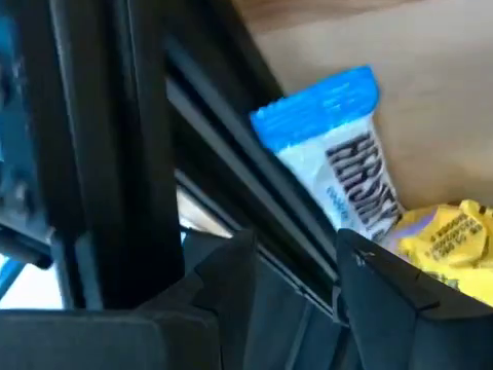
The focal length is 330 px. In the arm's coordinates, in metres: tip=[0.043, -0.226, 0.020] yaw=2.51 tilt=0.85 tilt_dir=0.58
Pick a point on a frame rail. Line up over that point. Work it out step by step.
Frame rail: pixel (236, 170)
Where the gripper would land: (320, 193)
Gap right in the picture ≈ -0.031 m
Gap up in the picture ≈ 0.002 m
Picture right, in the arm's axes = (cos(yaw), sin(yaw)) = (cos(2.51), sin(2.51)) = (-0.807, 0.590)
Picture up, in the arm's axes = (-sin(yaw), cos(yaw)) = (-0.590, -0.807)
Move = gap right · picture right + gap up · picture up = -0.031 · (-0.807, 0.590) + 0.002 · (-0.590, -0.807) = (0.024, -0.020) m
Goal = tip + move = (0.043, -0.226) + (0.024, -0.020) = (0.067, -0.246) m
Distance to move = √(0.024² + (-0.020)²) = 0.031 m
Lined up already (within 0.02 m)? 0.031 ≥ 0.02, so no
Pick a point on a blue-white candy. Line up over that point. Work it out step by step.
Blue-white candy: pixel (334, 154)
Where the gripper would land: (320, 193)
Gap right in the picture ≈ 0.000 m
Gap up in the picture ≈ 0.019 m
Picture right, in the arm's axes = (cos(yaw), sin(yaw)) = (cos(2.51), sin(2.51)) = (-0.807, 0.590)
Picture up, in the arm's axes = (-sin(yaw), cos(yaw)) = (-0.590, -0.807)
Move = gap right · picture right + gap up · picture up = 0.000 · (-0.807, 0.590) + 0.019 · (-0.590, -0.807) = (-0.011, -0.015) m
Goal = tip + move = (0.043, -0.226) + (-0.011, -0.015) = (0.032, -0.241) m
Distance to move = √((-0.011)² + (-0.015)²) = 0.019 m
Lined up already (within 0.02 m)? 0.019 < 0.02, so yes
